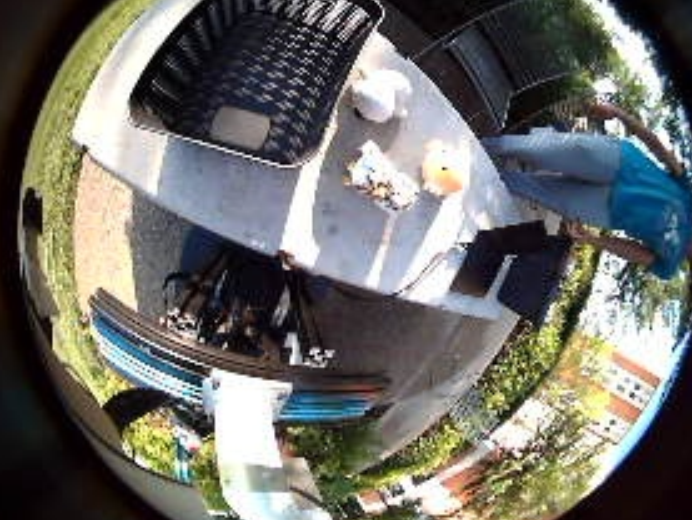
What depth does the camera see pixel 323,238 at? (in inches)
15.9 inches
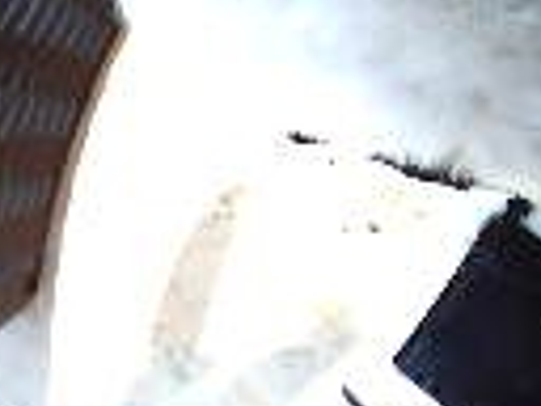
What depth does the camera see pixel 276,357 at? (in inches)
6.0 inches
